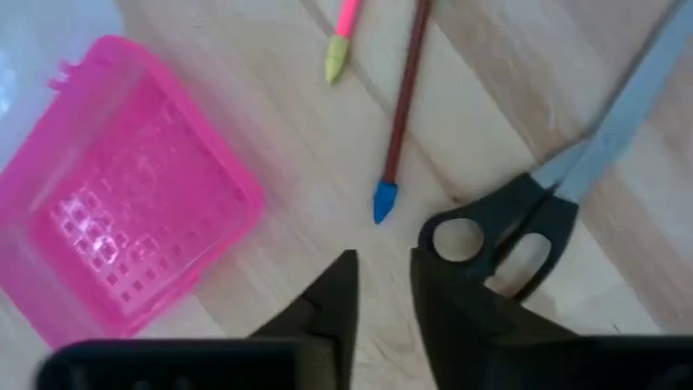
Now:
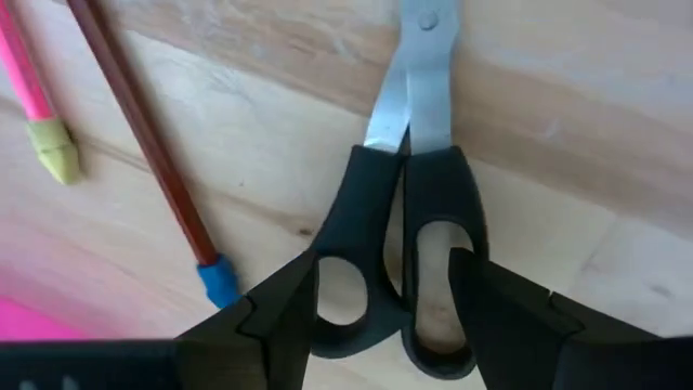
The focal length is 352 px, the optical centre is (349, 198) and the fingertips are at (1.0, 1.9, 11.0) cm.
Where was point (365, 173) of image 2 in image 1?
[522, 191]
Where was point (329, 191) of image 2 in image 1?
[486, 185]
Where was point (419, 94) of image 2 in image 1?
[579, 170]
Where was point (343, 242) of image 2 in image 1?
[483, 219]
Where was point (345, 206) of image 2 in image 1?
[494, 201]
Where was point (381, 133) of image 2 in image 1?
[545, 175]
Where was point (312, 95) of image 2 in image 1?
[518, 133]
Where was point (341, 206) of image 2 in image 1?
[491, 200]
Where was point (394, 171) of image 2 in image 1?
[537, 198]
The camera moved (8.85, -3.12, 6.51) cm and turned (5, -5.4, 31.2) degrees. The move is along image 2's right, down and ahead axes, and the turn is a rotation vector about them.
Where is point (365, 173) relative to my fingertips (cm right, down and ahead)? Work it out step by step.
In image 1: (522, 191)
Lens distortion: small
Corrected for the turn = (522, 191) rotated by (-5, 5.4, -31.2) degrees = (540, 119)
Disparity in x = 540 - 365 = 175 px
Pixels from centre = 540 - 349 = 191 px
Depth = (focal length · move right - pixels from centre · move ahead) / disparity = (352 · 8.85 - 191 · 6.51) / 175 = (3115.2 - 1243.41) / 175 = 1871.79 / 175 = 10.7 cm
Right of the camera = (x - centre x) · depth / focal length = (365 - 349) · 10.7 / 352 = 0.5 cm
Down from the camera = (y - centre y) · depth / focal length = (173 - 198) · 10.7 / 352 = -0.8 cm
From the fingertips = (right, down, depth) - fingertips = (0.5, -0.8, 10.7) - (1.0, 1.9, 11.0) = (-0.5, -2.7, -0.3) cm
Between the fingers? no
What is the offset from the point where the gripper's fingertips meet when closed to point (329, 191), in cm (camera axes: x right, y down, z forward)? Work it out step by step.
In image 1: (486, 185)
Lens distortion: small
Corrected for the turn = (486, 185) rotated by (-5, 5.4, -31.2) degrees = (503, 134)
Disparity in x = 503 - 329 = 174 px
Pixels from centre = 503 - 349 = 154 px
Depth = (focal length · move right - pixels from centre · move ahead) / disparity = (352 · 8.85 - 154 · 6.51) / 174 = (3115.2 - 1002.54) / 174 = 2112.66 / 174 = 12.1 cm
Right of the camera = (x - centre x) · depth / focal length = (329 - 349) · 12.1 / 352 = -0.7 cm
Down from the camera = (y - centre y) · depth / focal length = (191 - 198) · 12.1 / 352 = -0.2 cm
From the fingertips = (right, down, depth) - fingertips = (-0.7, -0.2, 12.1) - (1.0, 1.9, 11.0) = (-1.7, -2.1, 1.1) cm
Between the fingers? no
